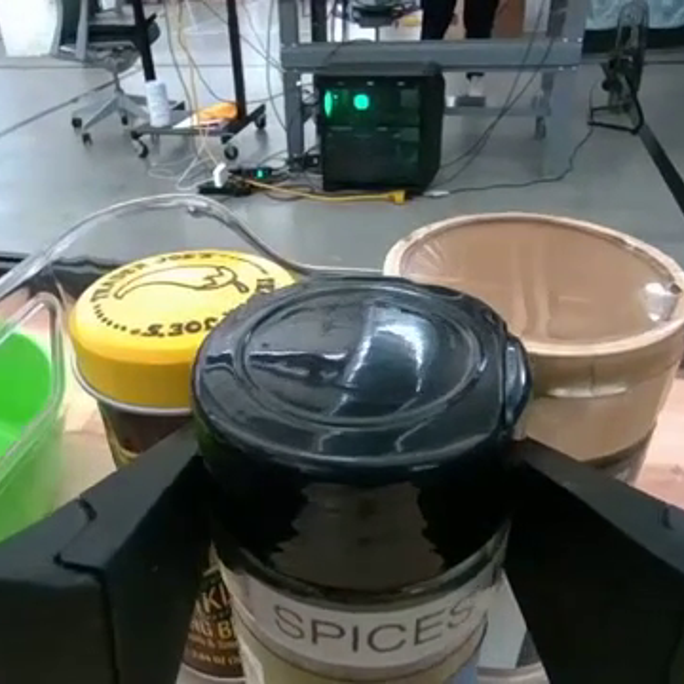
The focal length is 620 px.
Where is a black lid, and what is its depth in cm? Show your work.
Pixel: (228, 551)
Opposite edges: (361, 278), (361, 589)
Apparent size = 589 - 278 = 311 px
Physical size ≈ 4.6 cm
Depth = focal length * physical size / apparent size = 620 * 4.6 / 311 = 9.2 cm
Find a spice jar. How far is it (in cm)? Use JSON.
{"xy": [356, 447], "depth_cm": 7.1}
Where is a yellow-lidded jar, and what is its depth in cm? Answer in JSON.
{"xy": [185, 312], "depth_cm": 12.1}
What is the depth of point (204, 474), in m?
0.09
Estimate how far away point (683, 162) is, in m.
2.85
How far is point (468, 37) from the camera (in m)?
2.90
